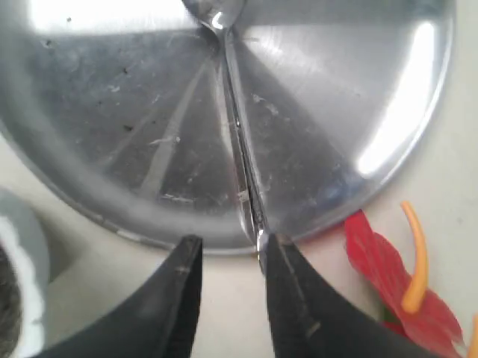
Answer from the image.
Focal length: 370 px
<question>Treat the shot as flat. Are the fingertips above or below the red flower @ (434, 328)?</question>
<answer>Above</answer>
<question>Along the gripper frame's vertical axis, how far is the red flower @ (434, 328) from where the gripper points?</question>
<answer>0.071 m down</answer>
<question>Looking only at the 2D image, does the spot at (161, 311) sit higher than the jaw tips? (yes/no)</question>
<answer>No</answer>
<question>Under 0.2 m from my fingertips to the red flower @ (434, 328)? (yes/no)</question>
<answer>Yes</answer>
